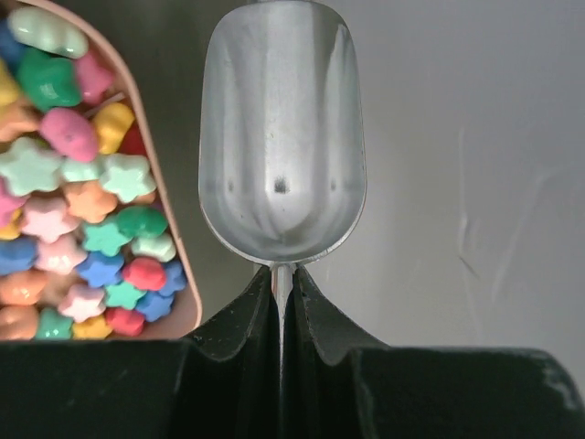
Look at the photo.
How much distance separates the camera from point (281,315)? Tell me briefly. I'd say 95 millimeters.
I'm wondering how far point (542,231) is from point (522,242). Tell me briefly. I'd say 9 millimeters.
Which of point (19,39) and point (481,329) is at the front, depth-wise? Tell me briefly. It's point (19,39).
If I drew a straight line from point (481,329) to point (281,315), how long would it be? Tell me briefly. Close to 112 millimeters.
